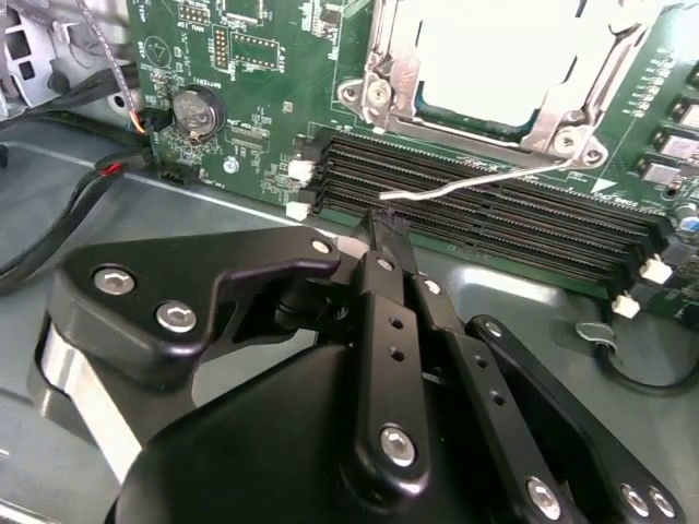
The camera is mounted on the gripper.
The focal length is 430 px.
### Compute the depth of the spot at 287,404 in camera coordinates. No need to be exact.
7 cm

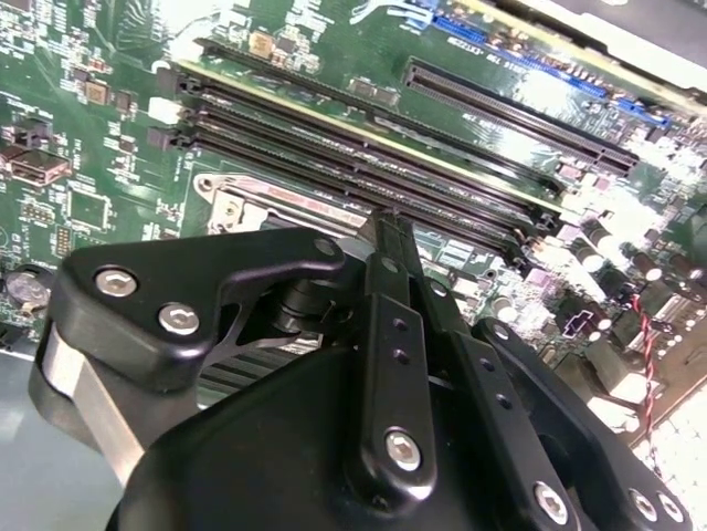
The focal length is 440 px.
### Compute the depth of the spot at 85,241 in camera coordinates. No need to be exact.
19 cm

